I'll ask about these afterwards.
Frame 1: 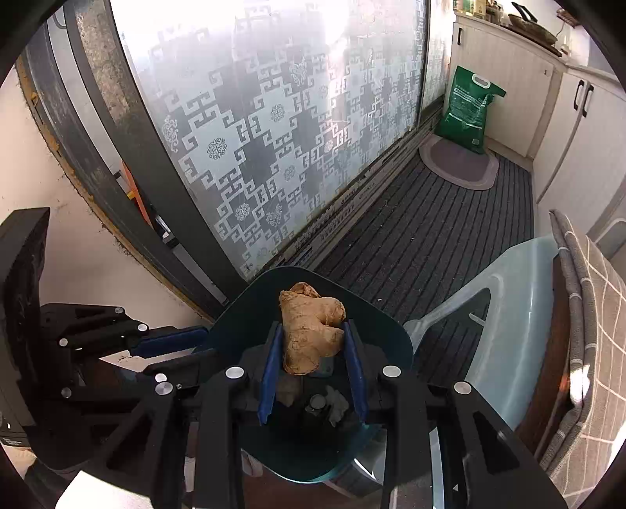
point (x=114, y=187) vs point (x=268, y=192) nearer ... Point (x=114, y=187).
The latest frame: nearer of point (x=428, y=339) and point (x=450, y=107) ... Point (x=428, y=339).
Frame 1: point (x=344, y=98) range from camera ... 38.9 cm.
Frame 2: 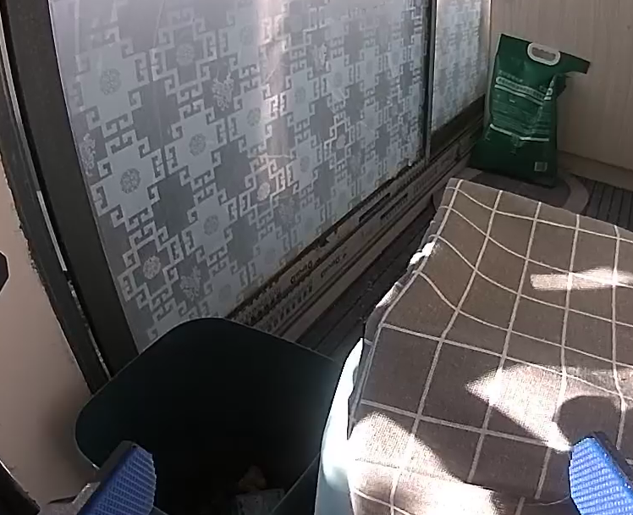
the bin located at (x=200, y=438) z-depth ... 62.0 cm.
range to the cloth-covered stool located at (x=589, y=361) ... 24.9 cm.
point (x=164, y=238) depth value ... 63.0 cm.
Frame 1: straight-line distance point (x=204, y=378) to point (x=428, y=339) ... 52.5 cm.
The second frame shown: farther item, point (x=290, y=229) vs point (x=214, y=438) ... Point (x=290, y=229).
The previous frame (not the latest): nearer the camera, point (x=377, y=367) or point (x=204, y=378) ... Point (x=377, y=367).
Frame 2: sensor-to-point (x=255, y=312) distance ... 82.3 cm.
